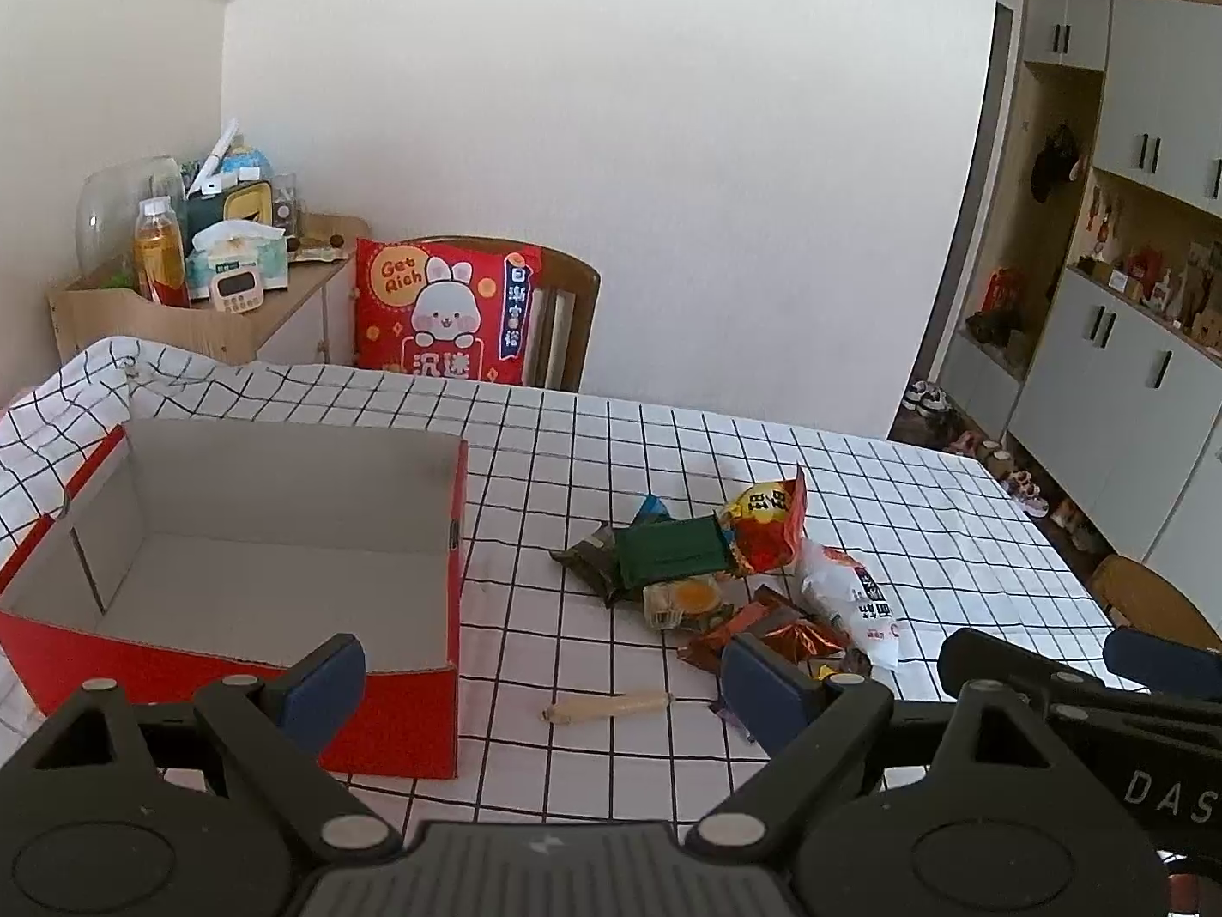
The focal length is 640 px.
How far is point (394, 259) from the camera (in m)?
1.13
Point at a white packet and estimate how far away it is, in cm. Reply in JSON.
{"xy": [839, 589], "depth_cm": 46.3}
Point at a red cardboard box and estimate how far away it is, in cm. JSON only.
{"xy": [205, 550], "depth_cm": 46.5}
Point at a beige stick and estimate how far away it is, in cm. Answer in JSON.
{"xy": [572, 709], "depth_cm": 39.4}
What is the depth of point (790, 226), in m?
1.20
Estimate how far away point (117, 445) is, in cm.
41.0
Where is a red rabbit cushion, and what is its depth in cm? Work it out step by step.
Position in the image: (438, 310)
Opposite edges: (355, 308), (528, 315)
Apparent size = √((528 - 355)² + (315 - 308)²) = 173 px
True size ≈ 33.3 cm
Depth = focal length · true size / apparent size = 640 · 33.3 / 173 = 123.2 cm
